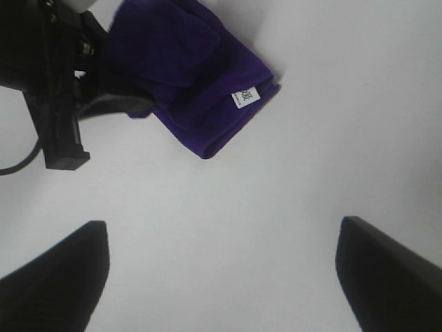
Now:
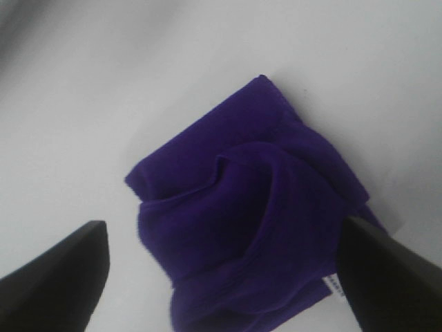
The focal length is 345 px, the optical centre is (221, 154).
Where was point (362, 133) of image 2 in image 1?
[252, 17]
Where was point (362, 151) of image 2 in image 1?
[253, 29]
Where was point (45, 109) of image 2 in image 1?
hidden
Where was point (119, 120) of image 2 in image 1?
hidden
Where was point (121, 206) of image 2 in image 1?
hidden
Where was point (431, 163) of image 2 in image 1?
[295, 27]
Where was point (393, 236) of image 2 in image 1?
[278, 79]
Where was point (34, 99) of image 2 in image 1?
hidden
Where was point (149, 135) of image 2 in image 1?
hidden
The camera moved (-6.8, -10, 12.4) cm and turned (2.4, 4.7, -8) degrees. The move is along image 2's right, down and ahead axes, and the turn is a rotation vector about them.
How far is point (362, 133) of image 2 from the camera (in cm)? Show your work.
Match in image 1: (252, 17)
Lens distortion: small
With the camera's turn undone = (252, 17) rotated by (-2.4, -4.7, 8) degrees = (241, 38)
Parallax in x = 241 − 362 = -121 px
Pixels from centre = 241 − 221 = 20 px
Depth = (focal length × move right − pixels from centre × move ahead) / parallax = (345 × (-6.8) − 20 × 12.4) / (-121) = (-2346 − 248) / (-121) = -2594 / (-121) = 21.4 cm
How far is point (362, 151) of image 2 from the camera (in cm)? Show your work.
Match in image 1: (253, 29)
Lens distortion: small
With the camera's turn undone = (253, 29) rotated by (-2.4, -4.7, 8) degrees = (240, 49)
Parallax in x = 240 − 362 = -122 px
Pixels from centre = 240 − 221 = 19 px
Depth = (focal length × move right − pixels from centre × move ahead) / parallax = (345 × (-6.8) − 19 × 12.4) / (-122) = (-2346 − 235.6) / (-122) = -2581.6 / (-122) = 21.2 cm
